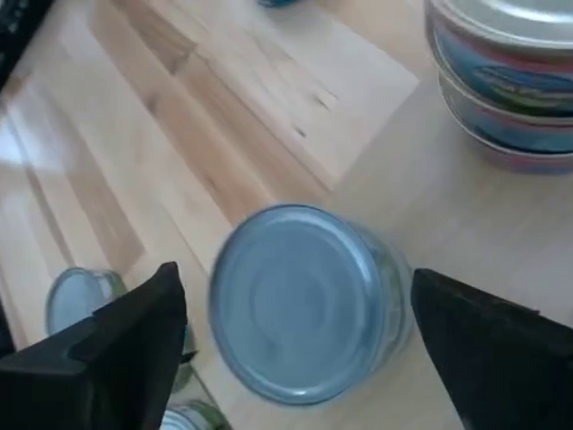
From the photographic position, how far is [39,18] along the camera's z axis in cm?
51.3

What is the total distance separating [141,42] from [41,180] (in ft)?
0.702

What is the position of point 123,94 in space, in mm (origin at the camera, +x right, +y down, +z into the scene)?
(-175, -129, 404)

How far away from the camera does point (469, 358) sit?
8.1 centimetres

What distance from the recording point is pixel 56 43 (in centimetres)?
48.6

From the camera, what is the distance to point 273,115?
1.009ft

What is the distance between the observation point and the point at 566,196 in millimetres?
166

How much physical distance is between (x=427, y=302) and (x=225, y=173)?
248mm

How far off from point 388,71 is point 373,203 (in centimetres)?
11.3

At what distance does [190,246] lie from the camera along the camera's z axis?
1.084 ft

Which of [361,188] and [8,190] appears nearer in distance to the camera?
[361,188]

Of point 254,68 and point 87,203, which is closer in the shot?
point 254,68

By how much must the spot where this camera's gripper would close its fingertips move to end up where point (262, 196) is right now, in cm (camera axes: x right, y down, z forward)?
(-2.4, -3.4, 19.3)

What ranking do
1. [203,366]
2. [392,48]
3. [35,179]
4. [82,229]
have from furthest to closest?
[35,179], [82,229], [203,366], [392,48]

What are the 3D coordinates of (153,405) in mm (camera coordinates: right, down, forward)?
(-28, 40, 79)

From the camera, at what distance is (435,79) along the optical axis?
203mm

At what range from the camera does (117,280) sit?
362 mm

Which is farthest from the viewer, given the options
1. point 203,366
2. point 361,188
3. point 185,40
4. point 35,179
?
point 35,179

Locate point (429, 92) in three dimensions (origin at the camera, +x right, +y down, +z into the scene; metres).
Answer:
(0.074, -0.063, 0.204)

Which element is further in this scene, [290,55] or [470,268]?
[290,55]

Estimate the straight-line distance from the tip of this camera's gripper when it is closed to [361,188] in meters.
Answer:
0.115

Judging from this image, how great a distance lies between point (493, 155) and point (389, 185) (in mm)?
49

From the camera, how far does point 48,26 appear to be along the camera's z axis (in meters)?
0.502

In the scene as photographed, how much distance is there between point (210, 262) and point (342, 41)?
200 mm

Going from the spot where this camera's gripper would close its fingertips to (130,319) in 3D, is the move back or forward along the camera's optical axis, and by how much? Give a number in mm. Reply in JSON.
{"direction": "back", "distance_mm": 39}

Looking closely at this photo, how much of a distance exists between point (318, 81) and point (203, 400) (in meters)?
0.264

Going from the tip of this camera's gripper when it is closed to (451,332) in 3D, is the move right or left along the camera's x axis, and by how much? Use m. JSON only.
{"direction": "right", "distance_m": 0.032}
